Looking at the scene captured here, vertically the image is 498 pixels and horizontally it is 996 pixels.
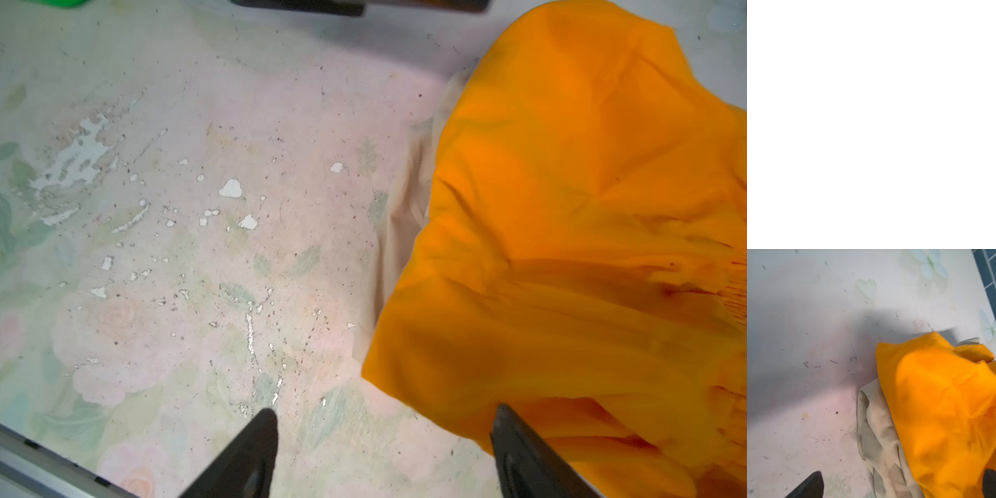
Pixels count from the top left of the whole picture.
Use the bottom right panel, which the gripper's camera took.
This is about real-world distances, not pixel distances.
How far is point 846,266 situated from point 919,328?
146 mm

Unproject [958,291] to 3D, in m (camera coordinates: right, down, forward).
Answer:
(0.217, -0.190, 0.378)

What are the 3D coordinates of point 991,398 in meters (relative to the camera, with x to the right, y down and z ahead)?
(0.163, 0.032, 0.193)

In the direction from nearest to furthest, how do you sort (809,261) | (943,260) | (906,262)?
(809,261)
(906,262)
(943,260)

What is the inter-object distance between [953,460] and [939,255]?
409 millimetres

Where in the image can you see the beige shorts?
(877,441)

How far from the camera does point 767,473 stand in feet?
0.559

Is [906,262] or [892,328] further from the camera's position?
[906,262]

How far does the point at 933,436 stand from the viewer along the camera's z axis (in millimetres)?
159

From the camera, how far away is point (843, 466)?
194 millimetres

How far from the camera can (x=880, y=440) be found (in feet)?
0.616

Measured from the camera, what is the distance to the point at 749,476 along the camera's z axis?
0.166m

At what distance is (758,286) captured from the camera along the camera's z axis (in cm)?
20.6

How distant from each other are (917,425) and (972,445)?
2.99 inches

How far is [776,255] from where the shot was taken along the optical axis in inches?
8.72

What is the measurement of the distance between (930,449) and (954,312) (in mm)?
309

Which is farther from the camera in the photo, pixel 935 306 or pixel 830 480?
pixel 935 306

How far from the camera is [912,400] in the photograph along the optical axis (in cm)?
16.2
